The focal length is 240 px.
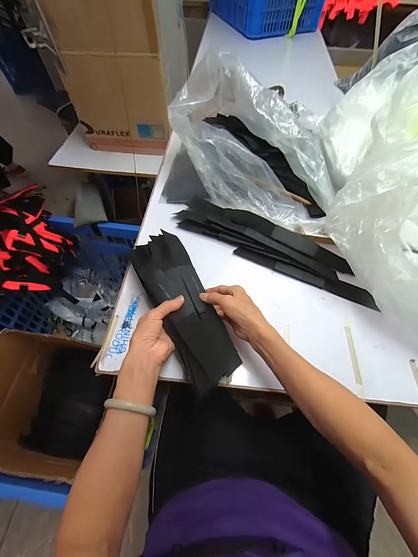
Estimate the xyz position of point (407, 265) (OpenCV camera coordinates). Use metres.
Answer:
(0.341, -0.023, 0.415)

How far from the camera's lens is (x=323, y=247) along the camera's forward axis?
53.6 cm

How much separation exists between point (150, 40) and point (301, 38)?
99.1 cm

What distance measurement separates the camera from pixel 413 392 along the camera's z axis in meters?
0.406

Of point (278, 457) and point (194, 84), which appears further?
point (194, 84)

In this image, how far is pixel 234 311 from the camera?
1.224 ft

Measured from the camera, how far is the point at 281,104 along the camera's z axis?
1.746 ft

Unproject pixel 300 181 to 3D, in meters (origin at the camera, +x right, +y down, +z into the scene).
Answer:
(0.211, -0.223, 0.559)

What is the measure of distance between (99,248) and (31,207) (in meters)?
0.293

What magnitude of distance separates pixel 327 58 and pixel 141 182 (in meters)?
0.987

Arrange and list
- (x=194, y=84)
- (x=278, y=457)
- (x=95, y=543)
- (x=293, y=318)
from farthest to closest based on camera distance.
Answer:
(x=194, y=84) > (x=293, y=318) > (x=278, y=457) > (x=95, y=543)

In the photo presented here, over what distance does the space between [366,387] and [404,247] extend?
1.023ft

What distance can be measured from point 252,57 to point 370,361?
1.411m

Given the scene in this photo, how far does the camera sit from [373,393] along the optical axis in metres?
0.403

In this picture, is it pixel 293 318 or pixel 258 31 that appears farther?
pixel 258 31

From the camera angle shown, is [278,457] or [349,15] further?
[349,15]

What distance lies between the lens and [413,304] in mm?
387

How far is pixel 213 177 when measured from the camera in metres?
0.570

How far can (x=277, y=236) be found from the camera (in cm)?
54.4

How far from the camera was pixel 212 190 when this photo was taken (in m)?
0.582

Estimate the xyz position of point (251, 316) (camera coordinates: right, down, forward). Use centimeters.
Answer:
(6.4, 5.8, 36.8)

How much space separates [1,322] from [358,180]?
1.156 meters

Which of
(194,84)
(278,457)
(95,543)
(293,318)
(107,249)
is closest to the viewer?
(95,543)
